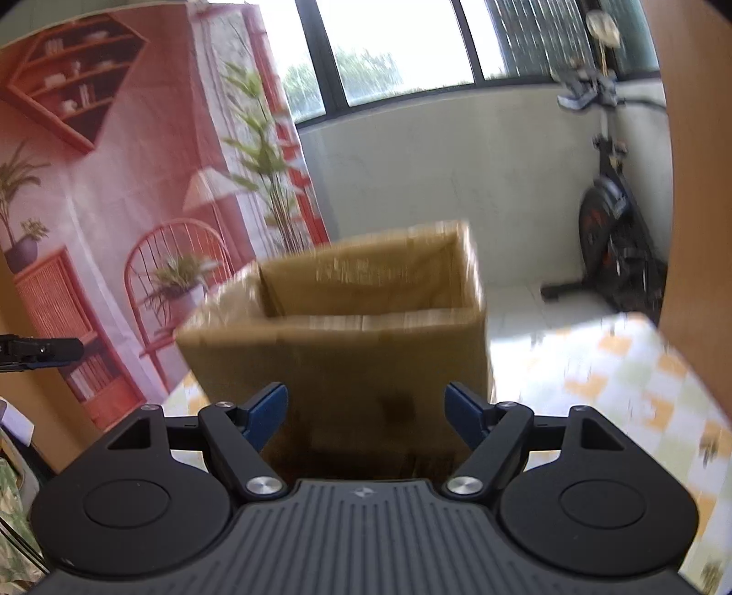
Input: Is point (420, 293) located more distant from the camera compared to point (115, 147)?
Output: No
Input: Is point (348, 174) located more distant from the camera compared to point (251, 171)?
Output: Yes
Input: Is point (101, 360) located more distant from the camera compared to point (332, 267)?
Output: Yes
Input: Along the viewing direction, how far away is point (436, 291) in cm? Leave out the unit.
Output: 42.6
